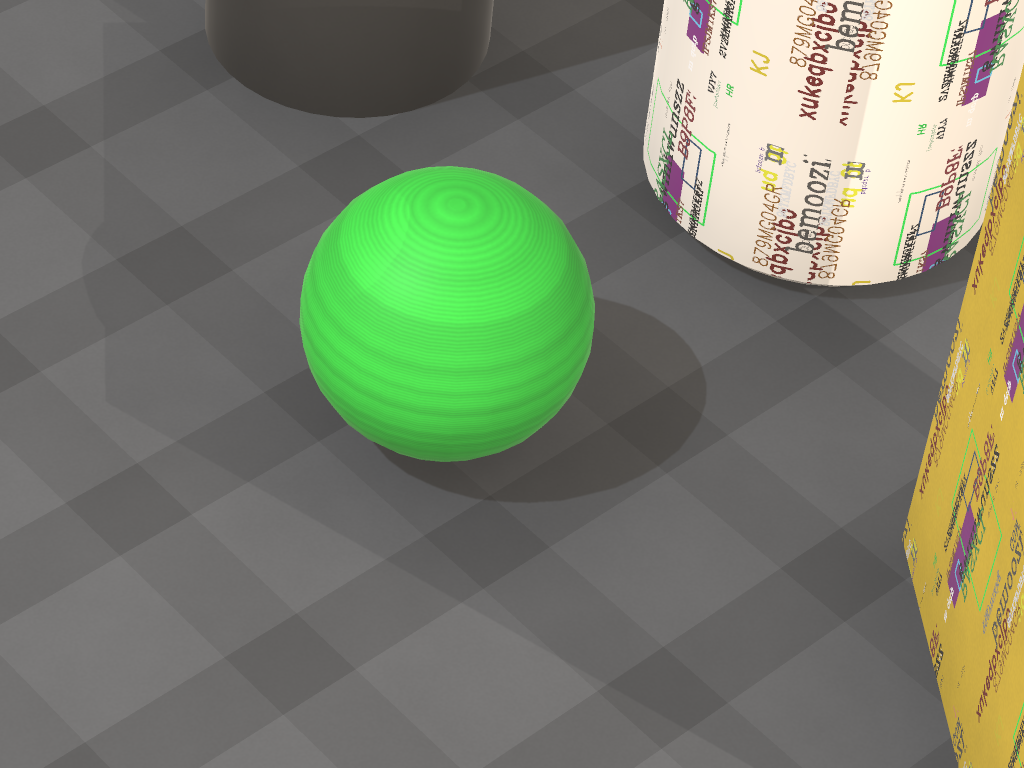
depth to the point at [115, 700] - 65.3 centimeters
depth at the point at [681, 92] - 74.3 centimeters
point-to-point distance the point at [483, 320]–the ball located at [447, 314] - 0.8 centimeters
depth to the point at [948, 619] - 66.5 centimeters
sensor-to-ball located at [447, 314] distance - 66.3 centimeters
